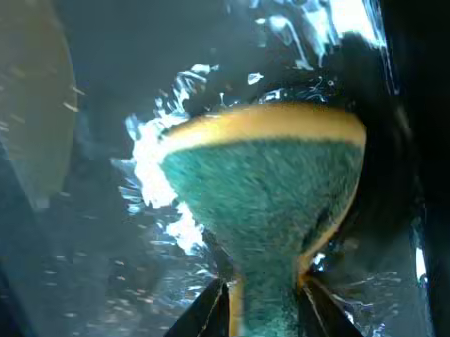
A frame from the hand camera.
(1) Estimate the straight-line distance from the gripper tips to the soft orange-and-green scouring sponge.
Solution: About 0.042 m from the soft orange-and-green scouring sponge.
